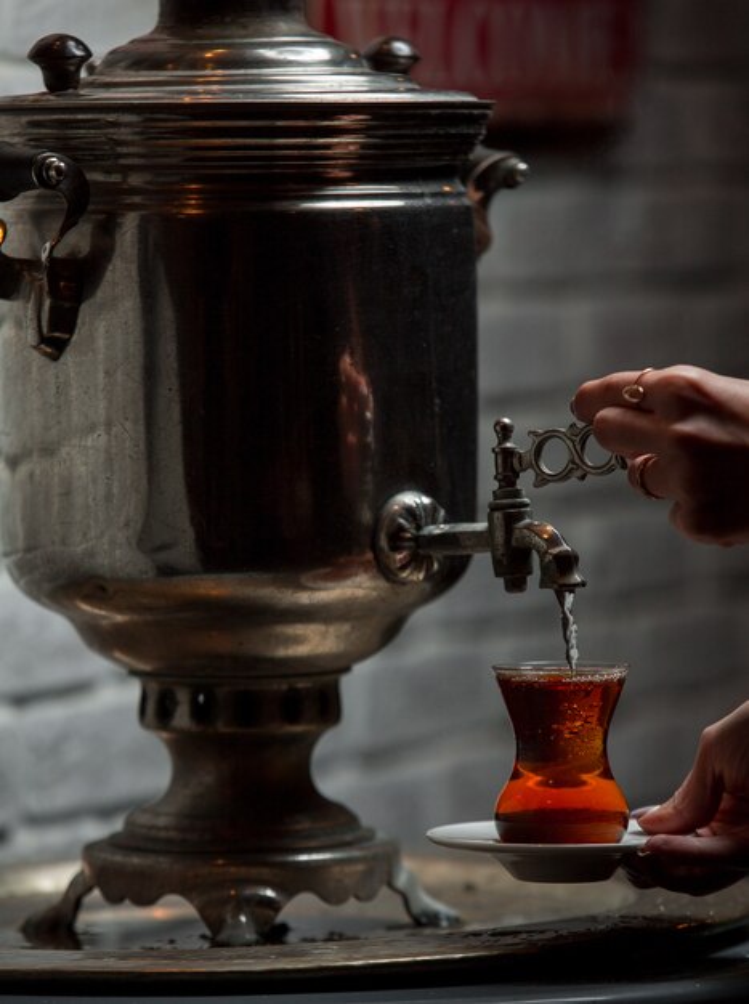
**Question:** For a two-finger grasp, how wide is the samovar base located at 239,817 in metres? Leave out the unit.
**Answer:** 0.18

**Question:** So how long's the tulip-shaped tea glass in metres? Leave out the unit.
**Answer:** 0.09

**Question:** how big is the white saucer lengthwise
I need it in metres. Leave out the unit.
**Answer:** 0.10

**Question:** I'd like to know the distance between the tulip-shaped tea glass located at 562,754 and the decorative foot located at 241,916. I need it in metres. Leave out the unit.
**Answer:** 0.21

